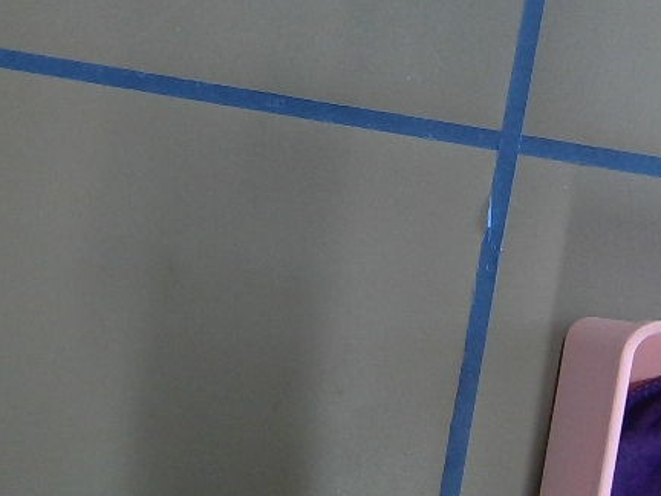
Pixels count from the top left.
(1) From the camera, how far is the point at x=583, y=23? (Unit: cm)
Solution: 35.3
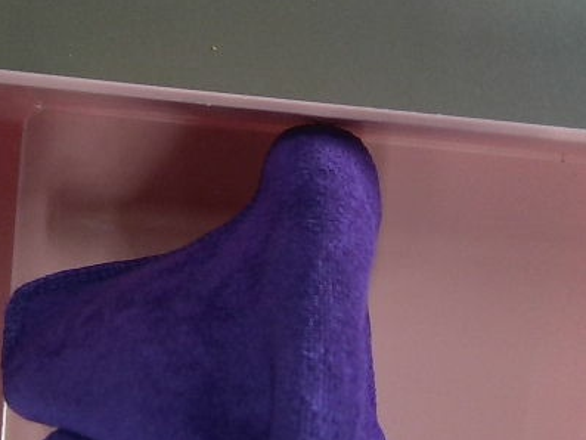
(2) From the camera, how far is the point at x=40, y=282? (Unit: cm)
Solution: 22.5
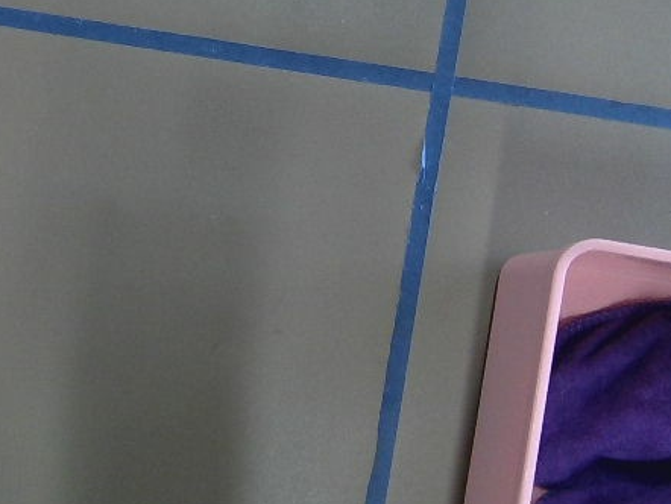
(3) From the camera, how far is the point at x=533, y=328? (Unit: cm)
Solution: 28.5
